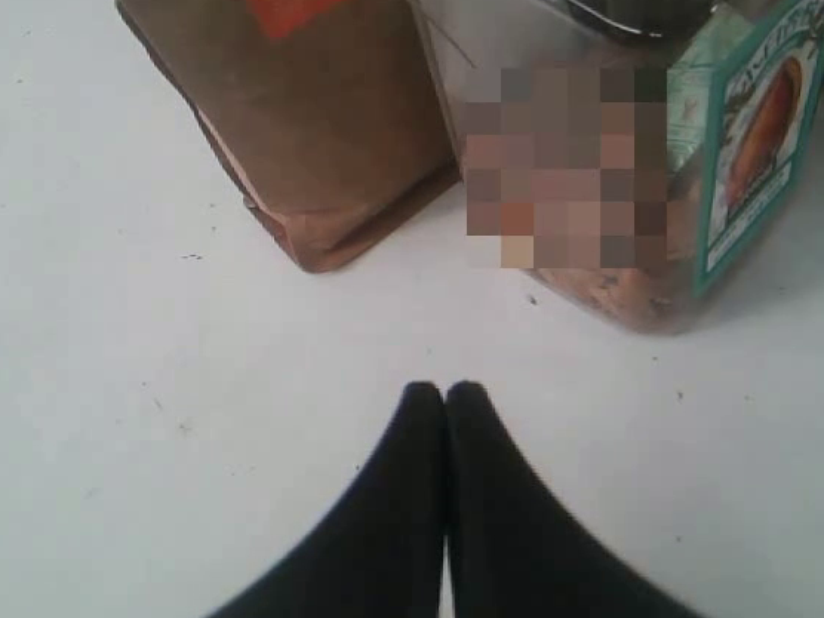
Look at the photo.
If only the left half of the picture were kept, would the jar be cropped out?
yes

Hand placement for shoving the jar toward the gripper: left or right side of it, from the camera's view?
right

With 12 o'clock as straight ahead, which is closer to the direction of the bag located at column 279, row 25 for a viewer at the camera looking where it looks: 9 o'clock or 3 o'clock?
9 o'clock

